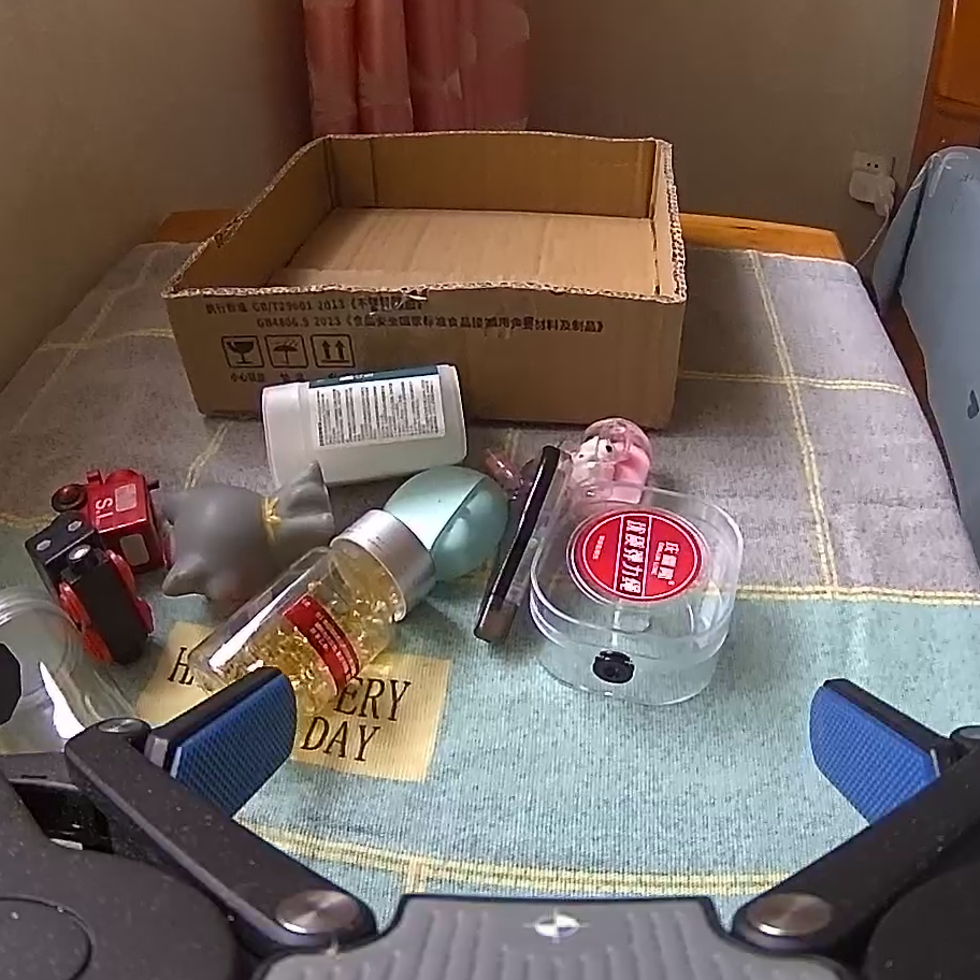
Prompt: Camera-to-cardboard box at (525, 260) range? In millimetres, please.
Response: 500 millimetres

Prompt: will need to grip the red label at (633, 556), how wide is it
In millimetres, please.
Response: 48 millimetres

